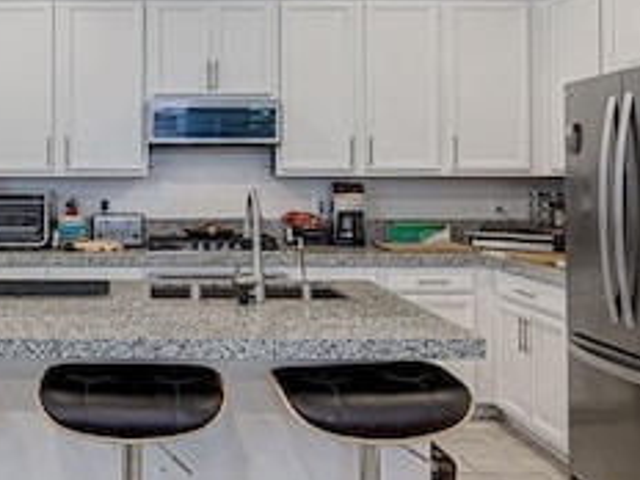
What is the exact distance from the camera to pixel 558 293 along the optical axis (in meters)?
3.92

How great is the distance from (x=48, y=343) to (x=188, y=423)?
1.28 ft

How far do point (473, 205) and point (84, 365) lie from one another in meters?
3.48

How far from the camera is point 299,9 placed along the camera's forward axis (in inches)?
177

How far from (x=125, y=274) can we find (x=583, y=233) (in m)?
2.13

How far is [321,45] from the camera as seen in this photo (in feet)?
14.9

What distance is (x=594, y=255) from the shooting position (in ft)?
11.1

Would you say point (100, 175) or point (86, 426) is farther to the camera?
point (100, 175)

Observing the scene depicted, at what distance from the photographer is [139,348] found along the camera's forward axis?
1.91 m

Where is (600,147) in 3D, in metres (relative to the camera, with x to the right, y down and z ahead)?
(1.00, -0.36, 3.31)

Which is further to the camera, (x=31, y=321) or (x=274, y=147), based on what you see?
(x=274, y=147)

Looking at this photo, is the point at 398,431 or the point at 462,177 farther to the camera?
the point at 462,177

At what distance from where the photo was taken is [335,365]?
2.14 meters

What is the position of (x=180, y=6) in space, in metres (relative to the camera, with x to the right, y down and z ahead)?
(-0.79, -1.32, 4.34)

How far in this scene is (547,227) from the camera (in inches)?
192

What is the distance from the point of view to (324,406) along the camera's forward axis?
6.34 feet

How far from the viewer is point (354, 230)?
4811 millimetres

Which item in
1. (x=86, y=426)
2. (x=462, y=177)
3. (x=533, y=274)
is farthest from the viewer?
(x=462, y=177)

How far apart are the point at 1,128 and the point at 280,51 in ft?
5.39

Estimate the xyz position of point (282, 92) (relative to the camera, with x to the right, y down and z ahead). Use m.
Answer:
(-0.24, -0.84, 4.51)

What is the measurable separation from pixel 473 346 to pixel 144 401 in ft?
2.63

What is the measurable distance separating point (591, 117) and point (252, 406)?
1863 millimetres

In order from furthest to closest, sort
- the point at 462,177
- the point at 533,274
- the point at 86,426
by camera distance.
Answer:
the point at 462,177, the point at 533,274, the point at 86,426
